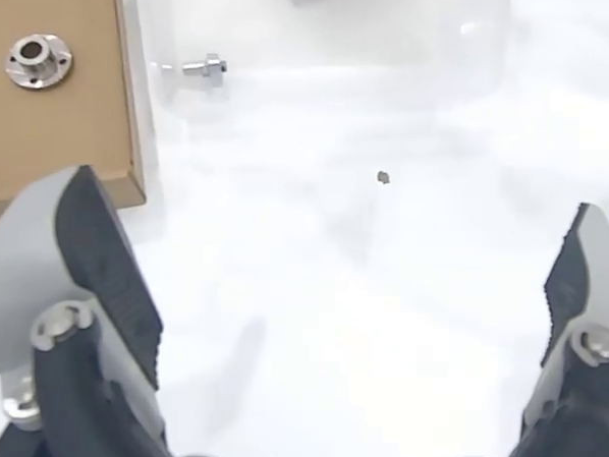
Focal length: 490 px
<question>What does the flanged hub @ column 39, row 63 measure across in metres? Format: JSON</question>
<answer>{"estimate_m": 0.056}</answer>
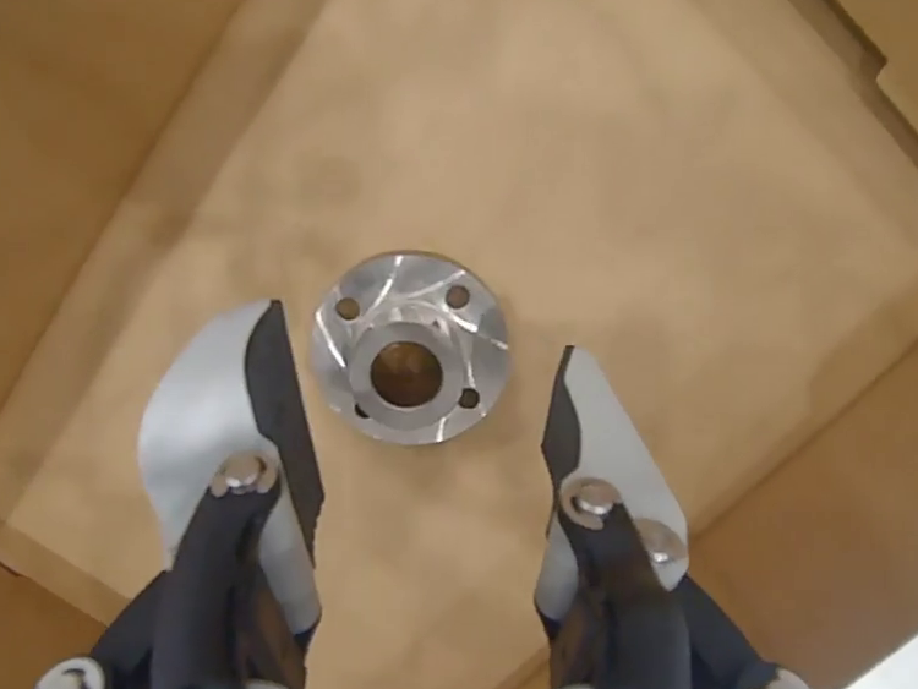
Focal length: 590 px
<question>What does the round silver metal flange @ column 410, row 368 measure across in metres? Format: JSON</question>
<answer>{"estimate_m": 0.053}</answer>
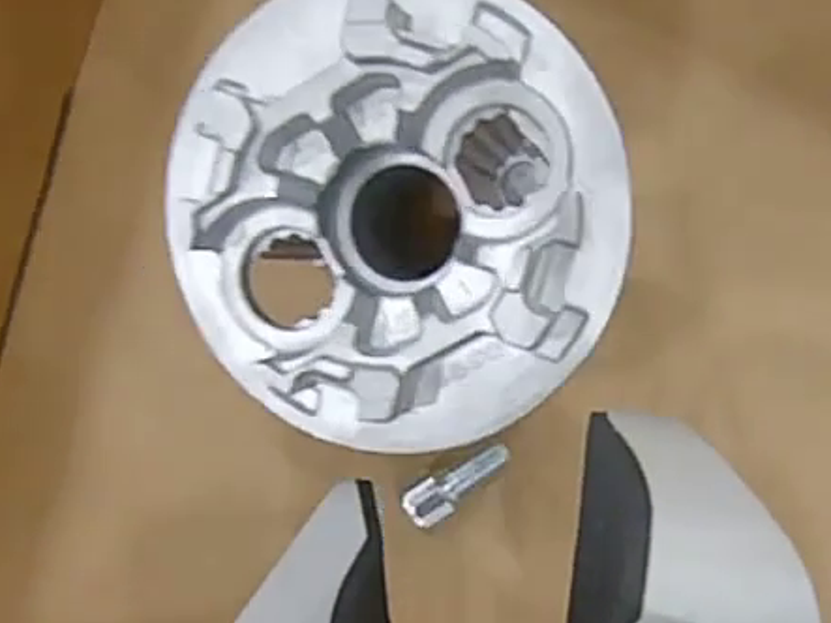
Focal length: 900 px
<question>What does the flat-lying round silver hub disc @ column 400, row 203 measure across in metres? Format: JSON</question>
<answer>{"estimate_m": 0.057}</answer>
